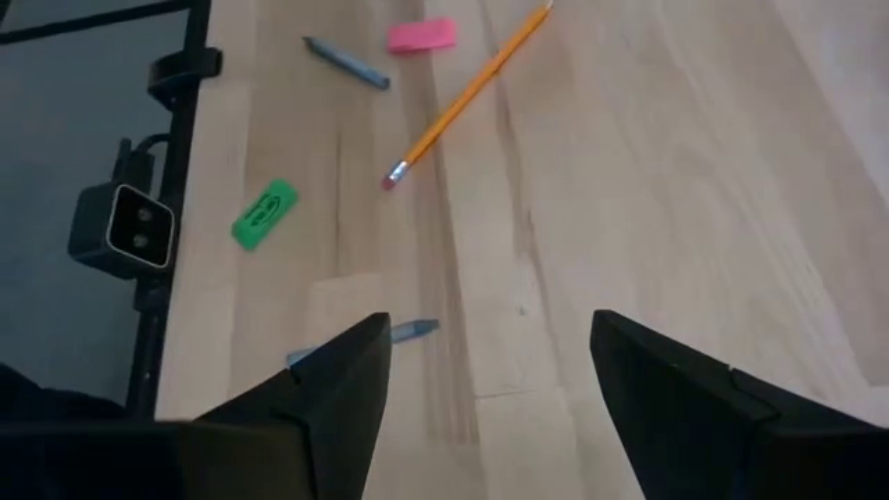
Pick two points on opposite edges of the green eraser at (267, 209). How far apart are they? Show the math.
True size ≈ 4.7 cm
Endpoints: (239, 240), (289, 186)
Size in pixels = sqrt((289 - 239)^2 + (240 - 186)^2) = 74 px
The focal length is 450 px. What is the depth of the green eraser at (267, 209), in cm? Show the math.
Distance = focal length * true size / size in pixels = 450 * 4.7 / 74 = 28.6 cm
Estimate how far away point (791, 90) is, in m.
0.275
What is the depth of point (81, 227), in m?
0.248
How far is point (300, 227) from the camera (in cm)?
28.8
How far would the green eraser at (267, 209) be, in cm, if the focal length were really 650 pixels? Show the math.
Distance = focal length * true size / size in pixels = 650 * 4.7 / 74 = 41.3 cm
